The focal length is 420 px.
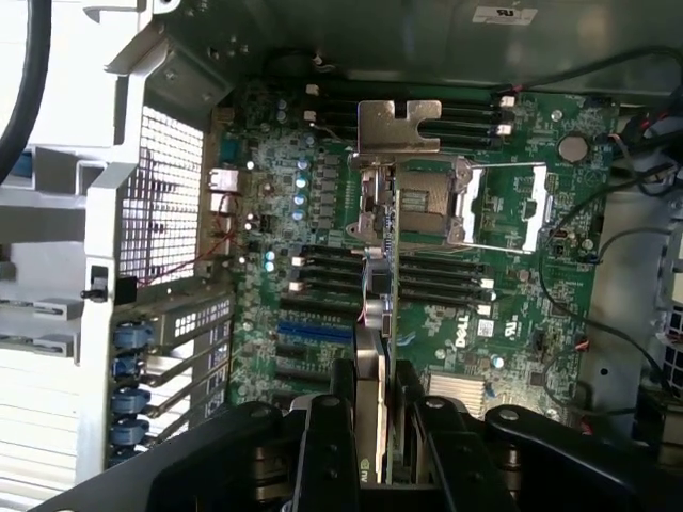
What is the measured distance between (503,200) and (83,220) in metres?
0.38

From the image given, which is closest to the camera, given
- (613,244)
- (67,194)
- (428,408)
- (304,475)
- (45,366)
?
(304,475)

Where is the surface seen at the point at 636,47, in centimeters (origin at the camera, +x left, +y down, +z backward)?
(-16.6, -12.0, -23.4)

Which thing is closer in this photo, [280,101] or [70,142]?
[280,101]

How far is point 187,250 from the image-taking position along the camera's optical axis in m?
0.32

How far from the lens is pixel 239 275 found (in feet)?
1.19

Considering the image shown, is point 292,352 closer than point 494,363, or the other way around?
point 494,363

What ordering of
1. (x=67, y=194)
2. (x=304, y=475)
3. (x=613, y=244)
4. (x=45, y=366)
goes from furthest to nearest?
1. (x=45, y=366)
2. (x=67, y=194)
3. (x=613, y=244)
4. (x=304, y=475)

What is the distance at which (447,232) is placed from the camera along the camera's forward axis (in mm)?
327

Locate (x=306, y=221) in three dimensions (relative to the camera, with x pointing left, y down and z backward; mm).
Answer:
(28, -33, -349)

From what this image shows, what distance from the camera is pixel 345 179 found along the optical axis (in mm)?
341

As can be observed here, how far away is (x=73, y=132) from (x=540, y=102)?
41.9cm

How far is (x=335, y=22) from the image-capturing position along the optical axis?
0.25 m

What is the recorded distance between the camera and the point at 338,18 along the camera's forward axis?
0.794 feet

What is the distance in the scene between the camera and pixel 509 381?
33.1 cm

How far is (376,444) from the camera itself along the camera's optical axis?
0.14 m

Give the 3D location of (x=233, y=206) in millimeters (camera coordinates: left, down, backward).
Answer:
(86, -44, -337)

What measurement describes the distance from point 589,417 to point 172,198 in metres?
0.35

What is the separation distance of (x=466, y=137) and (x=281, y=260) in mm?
178

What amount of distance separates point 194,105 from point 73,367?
0.980 ft

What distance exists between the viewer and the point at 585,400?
33.6 cm

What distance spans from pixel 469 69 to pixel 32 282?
440 mm

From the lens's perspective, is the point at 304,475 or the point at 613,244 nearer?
the point at 304,475
